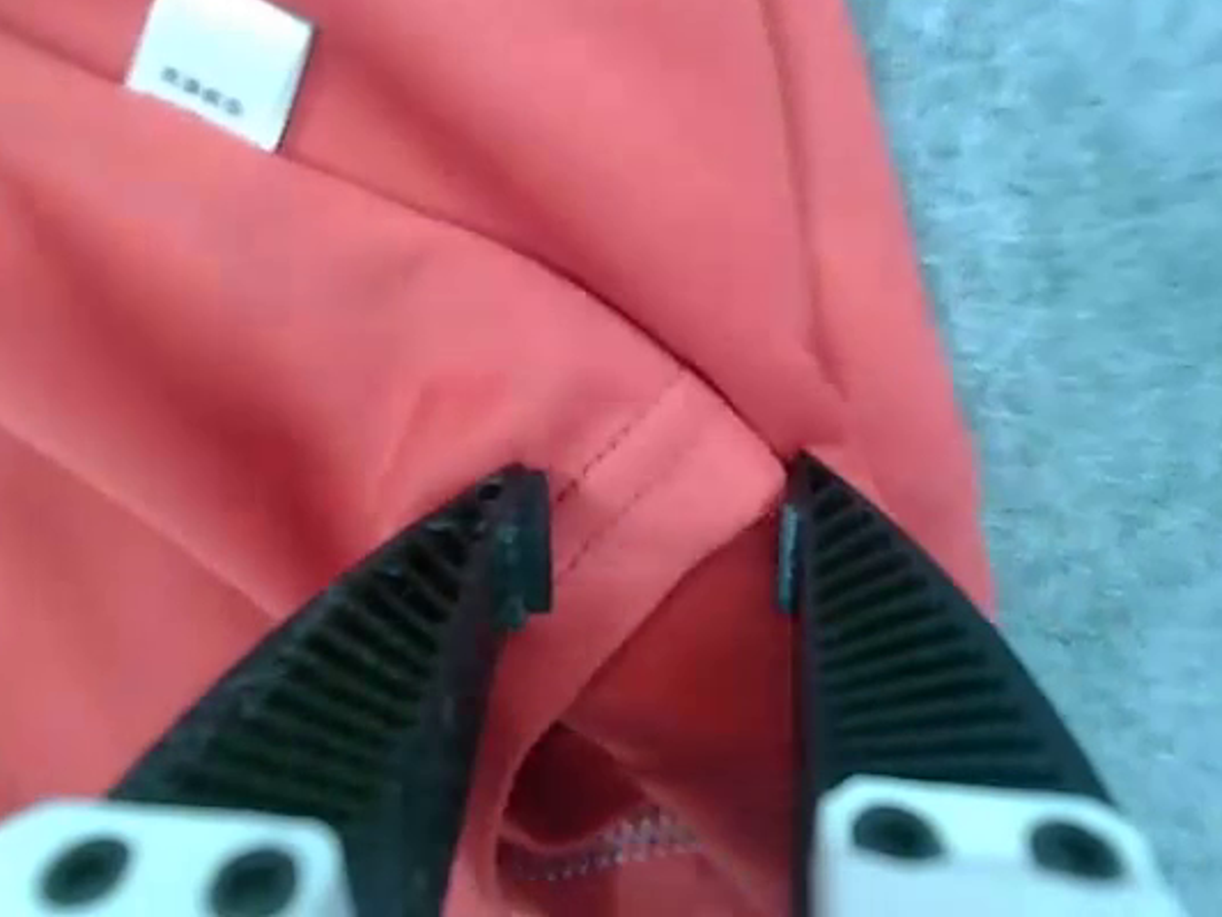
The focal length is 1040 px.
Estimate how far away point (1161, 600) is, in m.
0.155
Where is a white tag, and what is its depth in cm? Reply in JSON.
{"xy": [221, 51], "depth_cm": 12.4}
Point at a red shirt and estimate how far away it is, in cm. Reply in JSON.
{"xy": [350, 322], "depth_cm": 13.2}
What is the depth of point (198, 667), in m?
0.149
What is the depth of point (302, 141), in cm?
12.9
